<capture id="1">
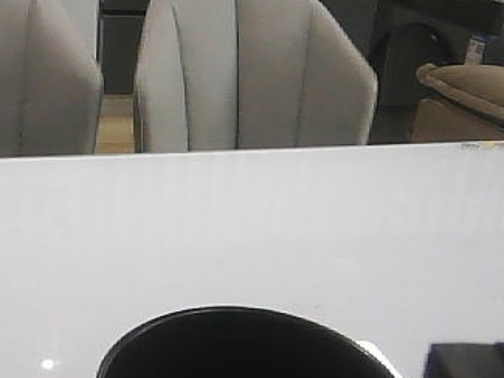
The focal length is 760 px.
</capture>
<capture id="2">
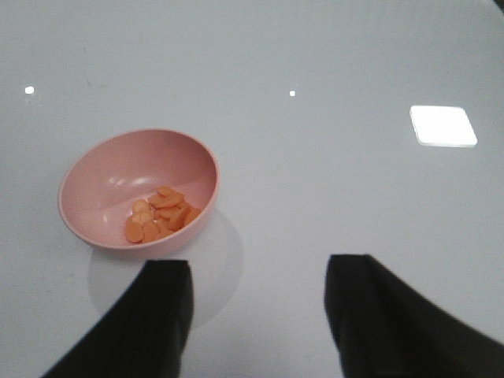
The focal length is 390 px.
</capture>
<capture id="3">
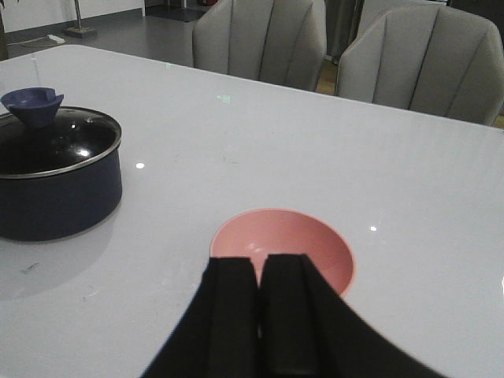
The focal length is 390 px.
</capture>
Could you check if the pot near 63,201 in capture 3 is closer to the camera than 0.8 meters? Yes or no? Yes
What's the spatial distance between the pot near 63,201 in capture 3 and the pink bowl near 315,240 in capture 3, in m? 0.26 meters
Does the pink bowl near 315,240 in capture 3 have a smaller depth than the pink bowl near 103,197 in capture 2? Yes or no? No
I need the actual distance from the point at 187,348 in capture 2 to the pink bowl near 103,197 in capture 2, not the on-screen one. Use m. 0.15 meters
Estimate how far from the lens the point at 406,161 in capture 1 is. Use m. 1.05 meters
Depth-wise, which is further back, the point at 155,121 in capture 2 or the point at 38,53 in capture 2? The point at 38,53 in capture 2
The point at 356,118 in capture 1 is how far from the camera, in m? 1.46 meters
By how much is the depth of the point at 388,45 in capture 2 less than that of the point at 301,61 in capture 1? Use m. 0.91 meters
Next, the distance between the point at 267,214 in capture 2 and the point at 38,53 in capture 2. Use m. 0.44 meters
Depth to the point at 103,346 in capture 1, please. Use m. 0.57 meters
